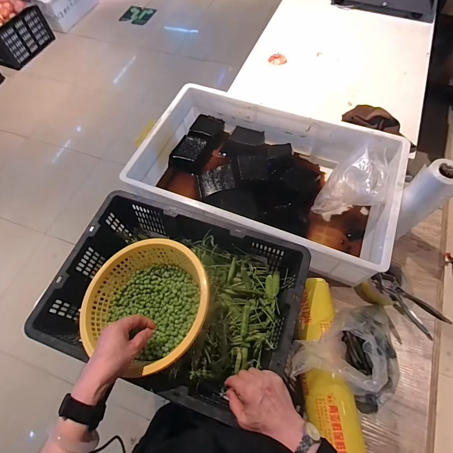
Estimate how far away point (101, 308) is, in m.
0.495
